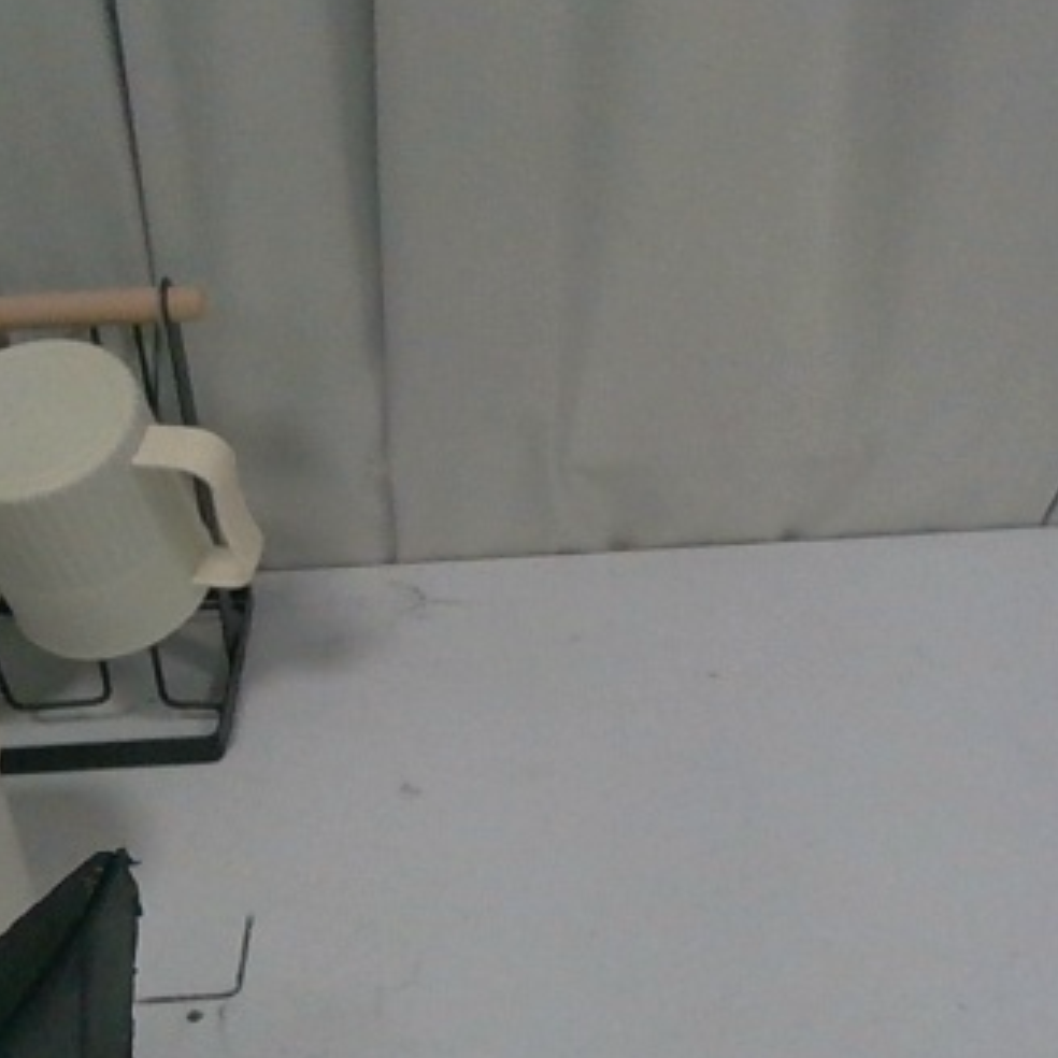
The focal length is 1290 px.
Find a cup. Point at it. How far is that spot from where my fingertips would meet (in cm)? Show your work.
Where the fingertips would meet: pixel (606, 859), depth ≈ 10.0 cm
Cup: pixel (69, 491), depth ≈ 41.5 cm
Forward = object depth − fingertip depth = 41.5 − 10.0 = 31.5 cm
Right of the fingertips ≈ -14.9 cm
Down from the fingertips ≈ -4.8 cm
Total distance = √(forward² + right² + down²) = √(31.5² + (-14.9)² + (-4.8)²) = 35.2 cm
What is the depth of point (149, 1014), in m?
0.413
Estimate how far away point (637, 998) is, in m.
0.414
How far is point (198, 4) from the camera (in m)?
0.469
